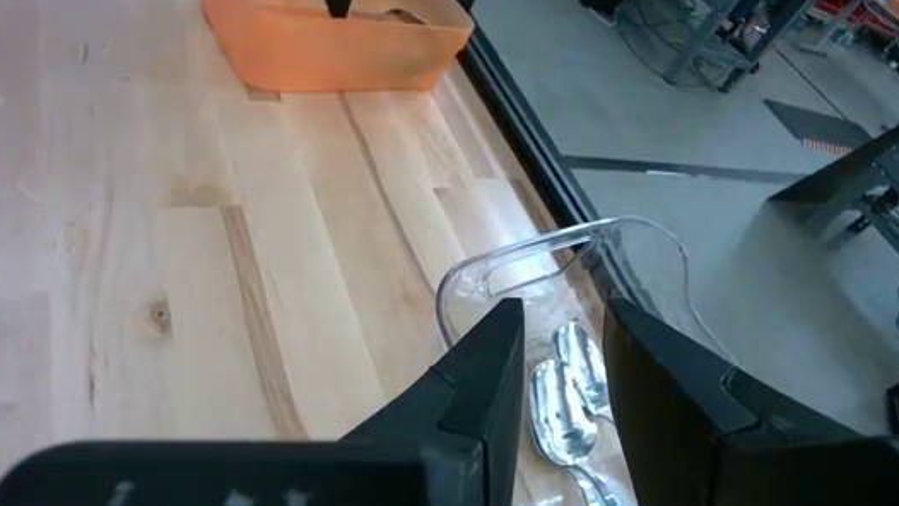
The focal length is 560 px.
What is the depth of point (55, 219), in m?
0.27
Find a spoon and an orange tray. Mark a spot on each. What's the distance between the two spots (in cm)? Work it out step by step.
Spoon: pixel (563, 426), depth: about 31.9 cm
Orange tray: pixel (299, 50), depth: about 38.1 cm
Offset across the image: about 29.6 cm
Depth offset = 38.1 - 31.9 = 6.2 cm
Distance = sqrt(offset across the image^2 + depth offset^2) = sqrt(29.6^2 + 6.2^2) = 30.2 cm
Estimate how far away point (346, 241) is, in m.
0.34
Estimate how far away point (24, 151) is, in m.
0.28
